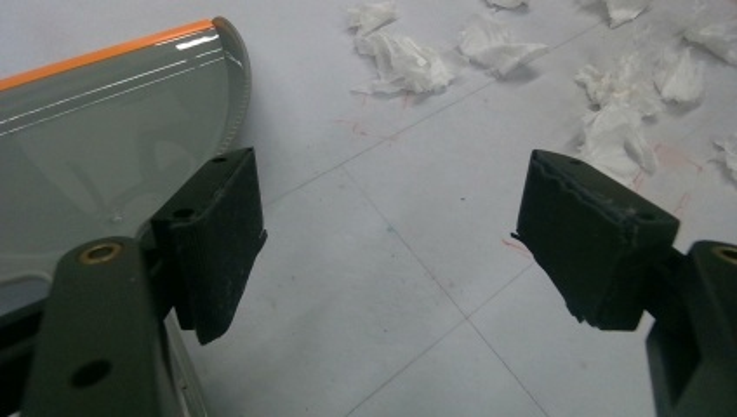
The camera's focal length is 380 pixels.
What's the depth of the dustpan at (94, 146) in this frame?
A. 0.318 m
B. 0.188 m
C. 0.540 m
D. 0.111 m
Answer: B
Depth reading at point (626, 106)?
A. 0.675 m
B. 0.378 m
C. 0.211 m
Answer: C
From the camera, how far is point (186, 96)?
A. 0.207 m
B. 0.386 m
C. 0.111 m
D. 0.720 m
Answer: A
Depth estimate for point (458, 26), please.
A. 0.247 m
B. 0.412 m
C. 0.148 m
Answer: A
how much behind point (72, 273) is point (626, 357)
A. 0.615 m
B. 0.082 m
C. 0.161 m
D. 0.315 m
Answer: B
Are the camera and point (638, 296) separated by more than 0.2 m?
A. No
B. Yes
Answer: A
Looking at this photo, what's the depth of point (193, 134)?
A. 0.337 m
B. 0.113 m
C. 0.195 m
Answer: C
